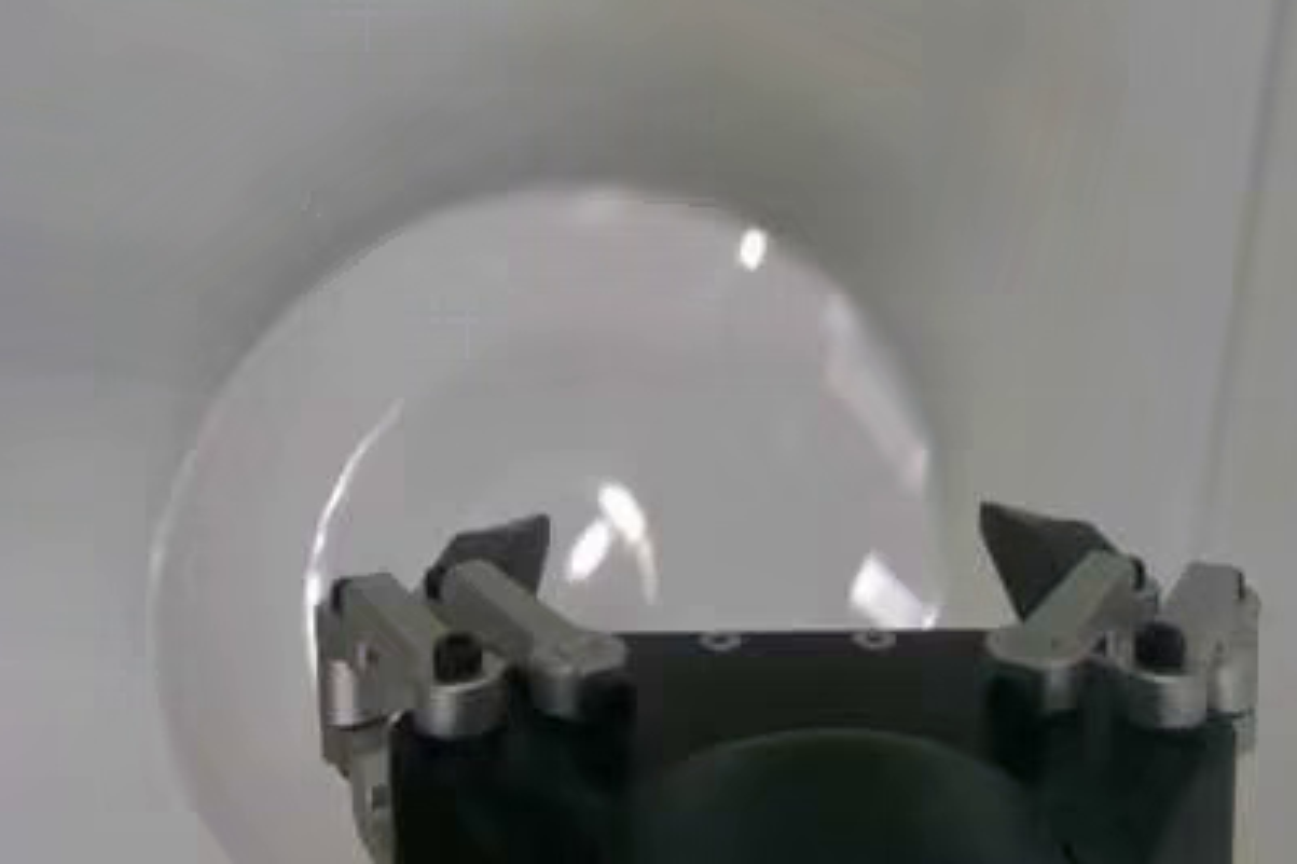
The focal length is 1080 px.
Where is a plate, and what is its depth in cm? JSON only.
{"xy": [580, 357], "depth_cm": 42.6}
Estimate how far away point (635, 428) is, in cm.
43.4
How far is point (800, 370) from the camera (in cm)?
44.9
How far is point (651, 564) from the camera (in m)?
0.438
